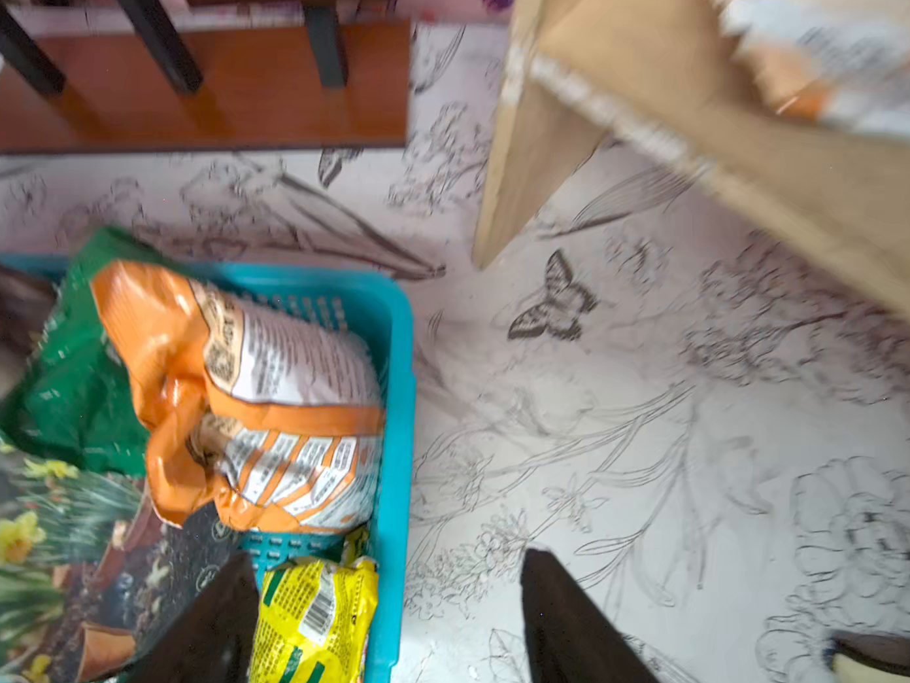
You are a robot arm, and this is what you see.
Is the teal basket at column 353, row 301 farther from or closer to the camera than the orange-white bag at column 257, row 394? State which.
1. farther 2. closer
1
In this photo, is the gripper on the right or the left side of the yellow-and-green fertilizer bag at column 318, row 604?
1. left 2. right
2
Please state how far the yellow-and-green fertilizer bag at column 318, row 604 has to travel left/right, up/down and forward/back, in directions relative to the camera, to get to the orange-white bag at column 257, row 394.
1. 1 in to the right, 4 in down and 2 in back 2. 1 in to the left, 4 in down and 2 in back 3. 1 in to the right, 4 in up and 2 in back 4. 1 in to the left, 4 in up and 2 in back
4
